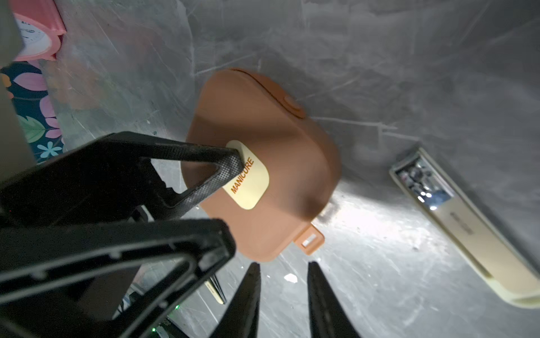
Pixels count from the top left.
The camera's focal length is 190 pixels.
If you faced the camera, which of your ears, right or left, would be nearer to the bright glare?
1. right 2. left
2

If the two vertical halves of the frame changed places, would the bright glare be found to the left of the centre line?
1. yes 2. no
1

